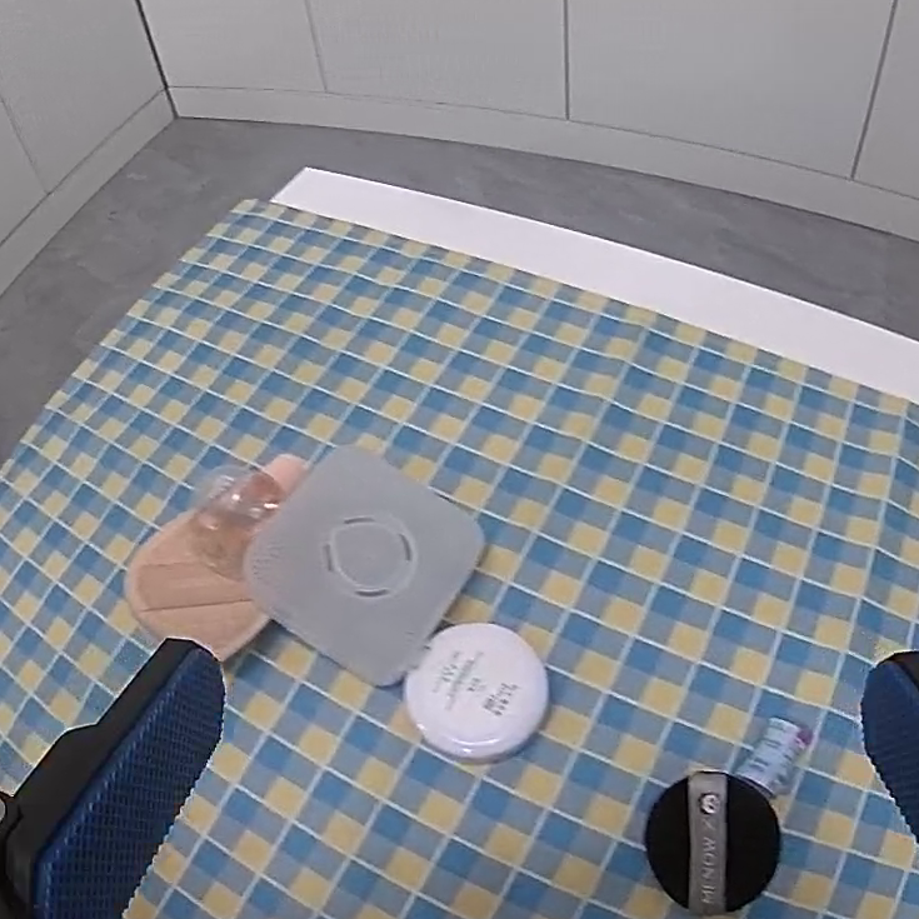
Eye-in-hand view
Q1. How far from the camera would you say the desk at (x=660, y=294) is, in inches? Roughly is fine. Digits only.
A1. 17

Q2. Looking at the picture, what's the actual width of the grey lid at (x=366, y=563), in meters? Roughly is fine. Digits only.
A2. 0.08

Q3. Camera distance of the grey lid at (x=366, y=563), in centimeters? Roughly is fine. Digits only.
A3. 30

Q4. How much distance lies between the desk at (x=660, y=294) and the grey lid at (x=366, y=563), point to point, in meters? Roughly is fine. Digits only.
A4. 0.23

